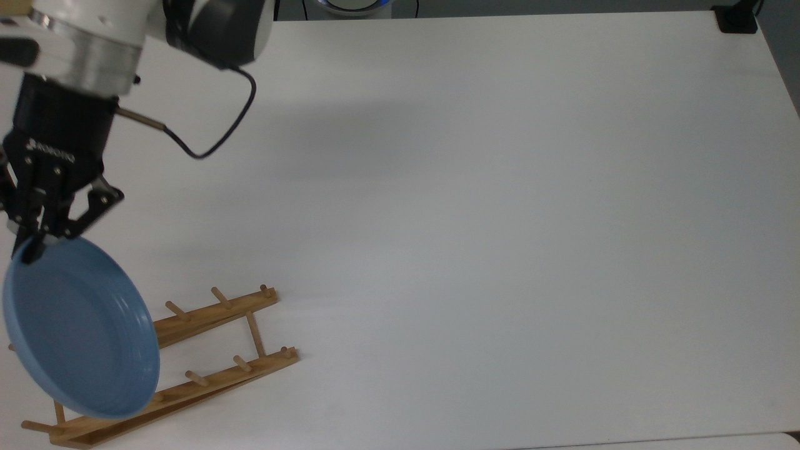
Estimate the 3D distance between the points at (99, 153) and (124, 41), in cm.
10.4
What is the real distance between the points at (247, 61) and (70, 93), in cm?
16.5
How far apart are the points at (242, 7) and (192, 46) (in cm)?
6.7
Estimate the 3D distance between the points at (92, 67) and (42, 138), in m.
0.074
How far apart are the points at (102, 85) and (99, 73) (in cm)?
1.1
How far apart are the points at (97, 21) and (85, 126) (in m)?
0.088
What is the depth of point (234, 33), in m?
0.530
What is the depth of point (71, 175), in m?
0.497
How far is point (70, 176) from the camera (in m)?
0.497
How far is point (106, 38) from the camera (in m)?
0.451
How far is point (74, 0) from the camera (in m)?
0.435
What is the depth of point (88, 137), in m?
0.481
